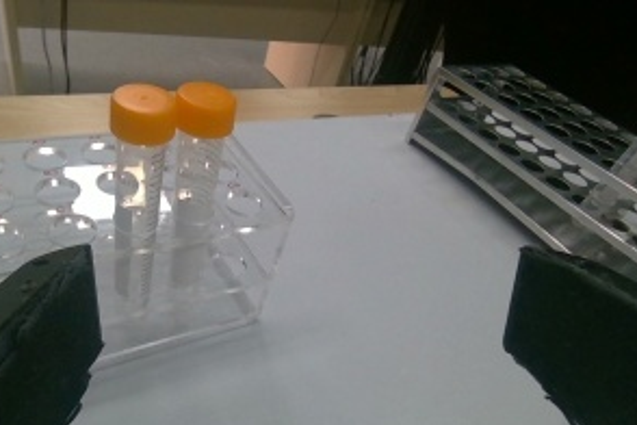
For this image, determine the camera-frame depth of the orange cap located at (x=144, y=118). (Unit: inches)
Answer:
5.6 in
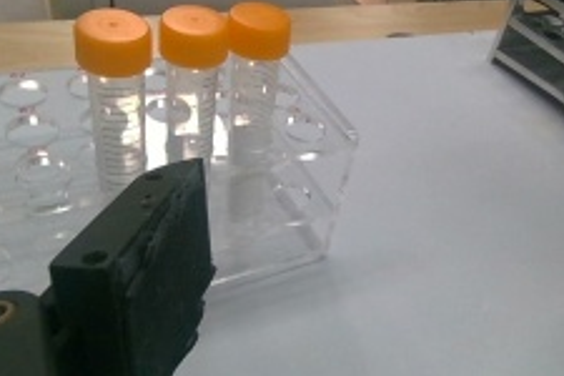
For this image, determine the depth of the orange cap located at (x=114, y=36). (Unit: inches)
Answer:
5.9 in
